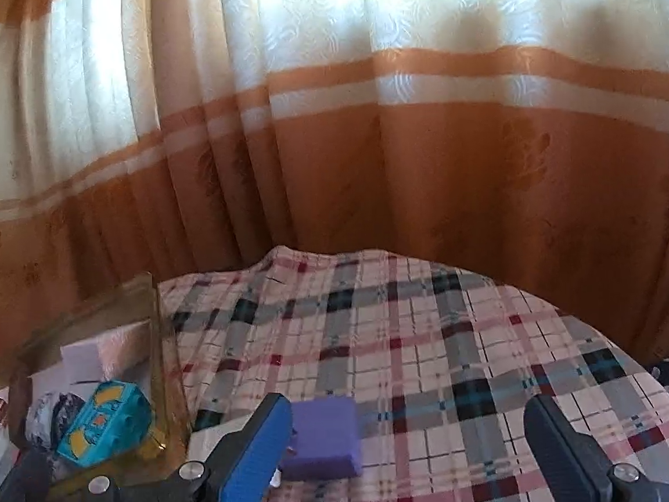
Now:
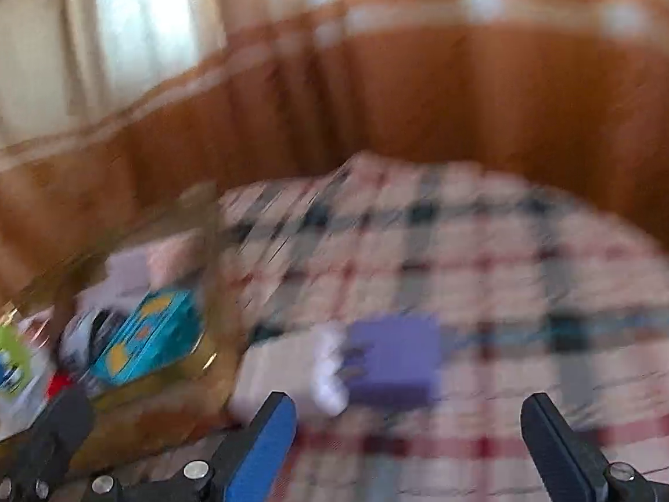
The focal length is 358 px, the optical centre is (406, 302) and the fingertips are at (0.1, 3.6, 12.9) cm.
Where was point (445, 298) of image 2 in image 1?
[364, 378]
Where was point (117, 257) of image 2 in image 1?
[69, 346]
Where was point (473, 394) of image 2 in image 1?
[392, 462]
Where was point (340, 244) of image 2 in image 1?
[267, 332]
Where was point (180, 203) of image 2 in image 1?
[123, 291]
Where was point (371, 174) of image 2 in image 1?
[292, 262]
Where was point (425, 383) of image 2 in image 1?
[350, 455]
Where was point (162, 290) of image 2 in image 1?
[113, 380]
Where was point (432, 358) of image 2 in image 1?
[355, 432]
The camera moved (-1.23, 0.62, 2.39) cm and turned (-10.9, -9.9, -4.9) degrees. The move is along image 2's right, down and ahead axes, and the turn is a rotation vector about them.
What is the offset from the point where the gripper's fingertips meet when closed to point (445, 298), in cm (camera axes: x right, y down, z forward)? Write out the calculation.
Match in image 1: (364, 378)
Lens distortion: too large to triangulate
Depth ≈ 19.1 cm
Right of the camera = (x − centre x) × depth ÷ focal length = (445 − 406) × 19.1 ÷ 358 = 2.1 cm
Down from the camera = (y − centre y) × depth ÷ focal length = (298 − 302) × 19.1 ÷ 358 = -0.2 cm
From the fingertips = (right, down, depth) − fingertips = (2.1, -0.2, 19.1) − (0.1, 3.6, 12.9) = (2.0, -3.8, 6.2) cm
Between the fingers? no
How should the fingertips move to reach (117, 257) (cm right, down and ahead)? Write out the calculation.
Match in image 1: (69, 346)
Lens distortion: too large to triangulate
Depth ≈ 16.0 cm
Right of the camera ≈ -17.2 cm
Down from the camera ≈ -2.7 cm
From the fingertips = (right, down, depth) − fingertips = (-17.2, -2.7, 16.0) − (0.1, 3.6, 12.9) = (-17.3, -6.3, 3.1) cm
Between the fingers? no
